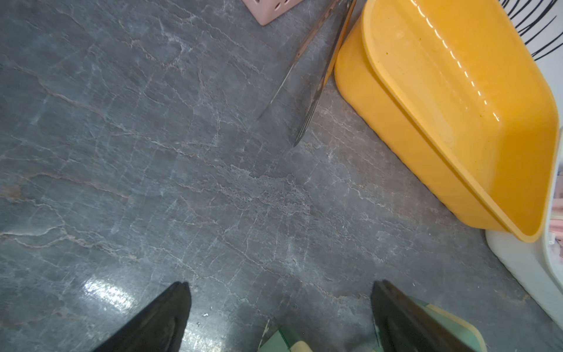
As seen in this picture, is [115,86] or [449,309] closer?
[115,86]

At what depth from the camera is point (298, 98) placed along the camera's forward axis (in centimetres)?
22.5

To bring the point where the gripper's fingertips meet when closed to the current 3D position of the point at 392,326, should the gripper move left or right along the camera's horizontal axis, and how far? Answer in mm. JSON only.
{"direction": "right", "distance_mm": 46}

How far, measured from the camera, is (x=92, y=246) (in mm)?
150

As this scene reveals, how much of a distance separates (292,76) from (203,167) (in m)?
0.138

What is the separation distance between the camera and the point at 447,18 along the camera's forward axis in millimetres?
296

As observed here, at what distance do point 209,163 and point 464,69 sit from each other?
43.2cm

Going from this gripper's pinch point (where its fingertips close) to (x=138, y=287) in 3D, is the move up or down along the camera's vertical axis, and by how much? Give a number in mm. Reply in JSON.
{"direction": "down", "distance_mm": 32}

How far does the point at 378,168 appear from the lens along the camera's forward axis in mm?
260

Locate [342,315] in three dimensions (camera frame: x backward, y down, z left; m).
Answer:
(-0.222, 0.146, -0.071)

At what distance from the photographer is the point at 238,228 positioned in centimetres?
19.0

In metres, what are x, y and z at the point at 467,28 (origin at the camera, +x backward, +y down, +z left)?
(-0.294, -0.210, -0.282)

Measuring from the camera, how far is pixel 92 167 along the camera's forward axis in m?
0.154

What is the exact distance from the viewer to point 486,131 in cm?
35.2

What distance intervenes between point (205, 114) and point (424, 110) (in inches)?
12.38

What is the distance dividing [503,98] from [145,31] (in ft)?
1.717

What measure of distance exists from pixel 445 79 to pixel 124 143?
0.450 metres

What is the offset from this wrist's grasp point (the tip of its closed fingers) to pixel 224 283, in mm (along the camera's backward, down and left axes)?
(-86, 40, 51)

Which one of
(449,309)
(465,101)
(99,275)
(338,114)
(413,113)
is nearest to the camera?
(99,275)

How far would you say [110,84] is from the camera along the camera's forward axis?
163 millimetres

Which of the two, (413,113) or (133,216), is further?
(413,113)

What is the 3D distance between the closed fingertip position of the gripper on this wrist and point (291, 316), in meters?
0.134

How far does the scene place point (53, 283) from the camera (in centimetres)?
14.1

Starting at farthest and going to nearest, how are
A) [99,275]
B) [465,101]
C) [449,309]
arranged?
1. [465,101]
2. [449,309]
3. [99,275]

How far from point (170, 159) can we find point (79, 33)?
11.6cm

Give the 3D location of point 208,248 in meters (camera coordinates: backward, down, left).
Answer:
(-0.179, 0.060, 0.065)

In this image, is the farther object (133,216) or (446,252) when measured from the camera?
(446,252)
